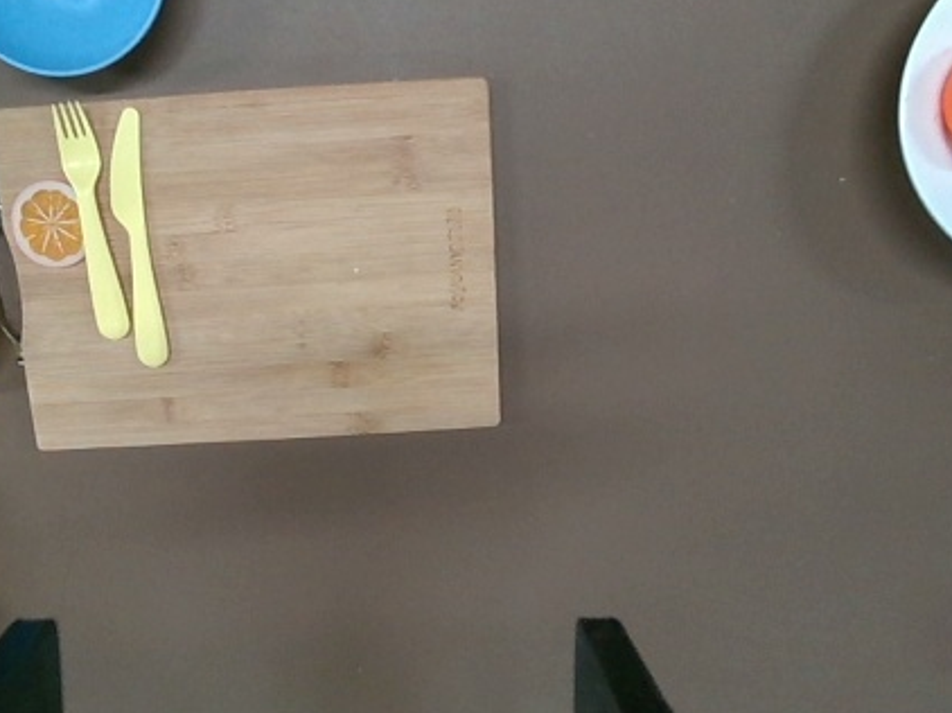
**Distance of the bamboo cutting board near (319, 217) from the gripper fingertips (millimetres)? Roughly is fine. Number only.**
439

